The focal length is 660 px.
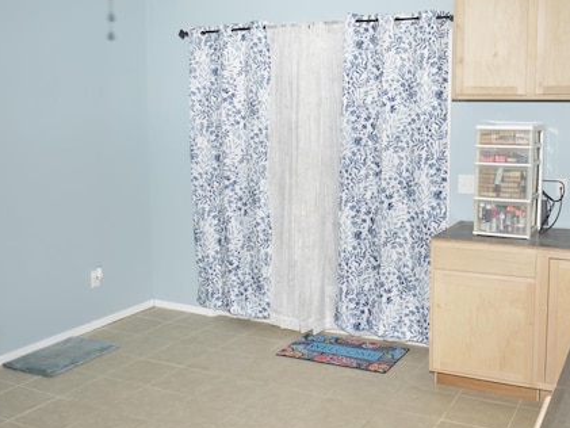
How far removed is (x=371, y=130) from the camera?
4148 millimetres

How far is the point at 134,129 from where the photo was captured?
4.97 meters

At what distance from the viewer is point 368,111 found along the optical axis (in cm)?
413

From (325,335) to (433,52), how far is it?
78.0 inches

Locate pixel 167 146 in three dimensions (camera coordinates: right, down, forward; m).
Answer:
(-0.87, -0.50, 5.04)

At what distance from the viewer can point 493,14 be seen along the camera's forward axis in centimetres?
347

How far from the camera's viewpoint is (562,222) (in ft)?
12.2

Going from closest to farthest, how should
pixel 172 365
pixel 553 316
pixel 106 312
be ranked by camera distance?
pixel 553 316 < pixel 172 365 < pixel 106 312

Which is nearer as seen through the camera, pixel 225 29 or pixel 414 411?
pixel 414 411

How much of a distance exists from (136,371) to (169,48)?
7.63 ft

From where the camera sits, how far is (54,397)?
3698 millimetres

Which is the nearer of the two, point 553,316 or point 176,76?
point 553,316

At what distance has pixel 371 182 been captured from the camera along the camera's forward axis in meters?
4.19

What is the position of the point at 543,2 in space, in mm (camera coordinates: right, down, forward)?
(1346, -1104, 3329)

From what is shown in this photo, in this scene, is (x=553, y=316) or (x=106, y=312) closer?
(x=553, y=316)

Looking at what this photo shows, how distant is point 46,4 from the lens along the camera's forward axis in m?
4.22

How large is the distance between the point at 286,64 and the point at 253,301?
1670 mm

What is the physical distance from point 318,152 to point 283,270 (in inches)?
34.0

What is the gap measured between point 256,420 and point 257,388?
39 centimetres

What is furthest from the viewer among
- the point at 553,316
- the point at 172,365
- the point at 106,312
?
the point at 106,312

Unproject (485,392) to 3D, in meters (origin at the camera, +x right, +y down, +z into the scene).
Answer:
(1.08, 0.96, 3.55)

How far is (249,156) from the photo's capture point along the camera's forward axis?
15.2 ft

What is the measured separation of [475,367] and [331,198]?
57.5 inches
